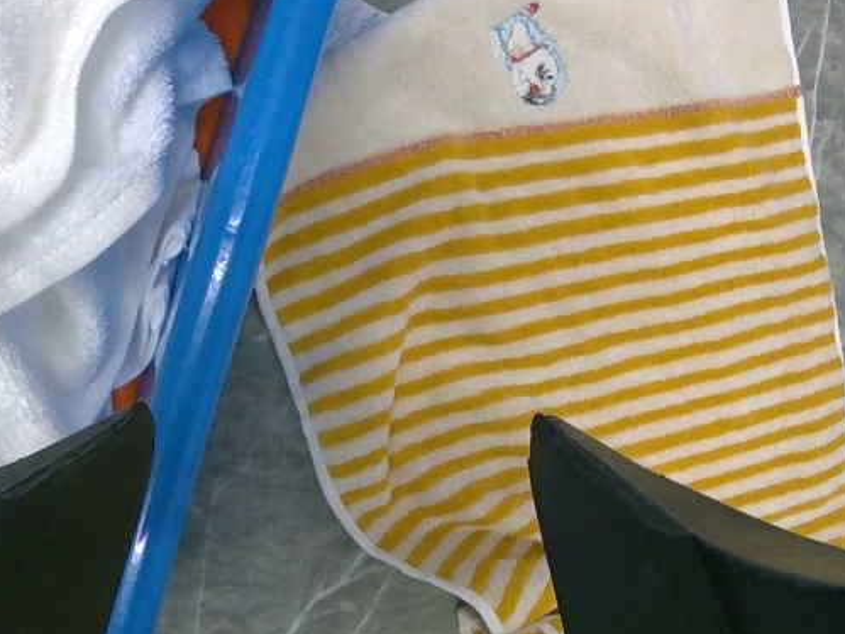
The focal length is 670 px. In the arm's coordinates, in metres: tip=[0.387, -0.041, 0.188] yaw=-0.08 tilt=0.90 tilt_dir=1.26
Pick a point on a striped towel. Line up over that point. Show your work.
Striped towel: pixel (549, 211)
Going straight down, the gripper lands at: (254, 379)
Error right in the picture ≈ 0.152 m
Error up in the picture ≈ 0.088 m
Picture right, in the arm's axes = (cos(yaw), sin(yaw)) = (cos(-0.08), sin(-0.08)) = (0.997, -0.080)
Picture up, in the arm's axes = (-sin(yaw), cos(yaw)) = (0.080, 0.997)
Move = error right × picture right + error up × picture up = 0.152 × (0.997, -0.080) + 0.088 × (0.080, 0.997) = (0.159, 0.076) m
Goal = tip + move = (0.387, -0.041) + (0.159, 0.076) = (0.546, 0.035) m
Length of the move = √(0.159² + 0.076²) = 0.176 m
Already lined up (within 0.02 m)? 0.176 ≥ 0.02, so no
